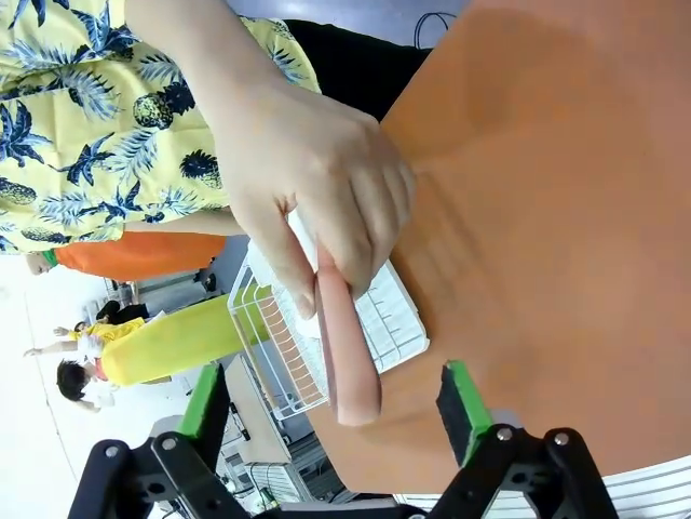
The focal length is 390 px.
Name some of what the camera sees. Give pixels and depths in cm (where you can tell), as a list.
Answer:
- table (552,237): 39.4 cm
- pink handle (342,345)

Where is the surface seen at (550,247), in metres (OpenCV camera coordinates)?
(0.227, -0.022, 0.399)

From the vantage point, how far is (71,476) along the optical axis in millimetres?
3191

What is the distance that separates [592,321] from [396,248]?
32.0cm

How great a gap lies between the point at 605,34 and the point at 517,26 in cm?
10.5

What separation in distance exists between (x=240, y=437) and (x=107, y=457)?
242.9cm

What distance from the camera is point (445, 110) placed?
465 millimetres

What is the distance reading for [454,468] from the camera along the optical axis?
61.4 centimetres

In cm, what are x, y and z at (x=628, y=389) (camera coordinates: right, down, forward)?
(31.4, 13.6, 34.2)

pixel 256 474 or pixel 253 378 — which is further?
pixel 256 474

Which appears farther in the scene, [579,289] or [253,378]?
[253,378]

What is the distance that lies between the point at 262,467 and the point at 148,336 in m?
1.069

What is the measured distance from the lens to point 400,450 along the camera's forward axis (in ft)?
2.424

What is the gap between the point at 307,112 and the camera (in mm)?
237

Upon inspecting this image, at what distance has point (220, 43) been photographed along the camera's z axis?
24.7 cm

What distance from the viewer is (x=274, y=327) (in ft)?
3.537

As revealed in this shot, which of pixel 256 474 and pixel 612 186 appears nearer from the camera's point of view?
pixel 612 186

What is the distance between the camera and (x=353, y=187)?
240 millimetres
